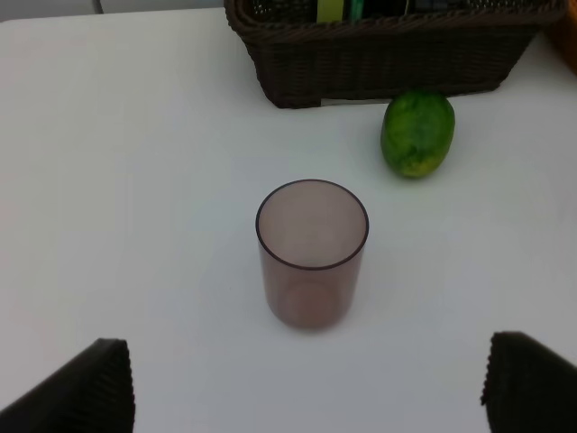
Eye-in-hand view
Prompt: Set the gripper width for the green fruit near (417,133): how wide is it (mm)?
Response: Probably around 58 mm.

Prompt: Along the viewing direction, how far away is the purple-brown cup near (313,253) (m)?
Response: It's about 0.389 m away.

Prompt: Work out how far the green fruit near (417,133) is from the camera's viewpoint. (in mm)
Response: 448 mm or so.

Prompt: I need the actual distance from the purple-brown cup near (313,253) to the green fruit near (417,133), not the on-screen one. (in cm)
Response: I'd say 14.1 cm.

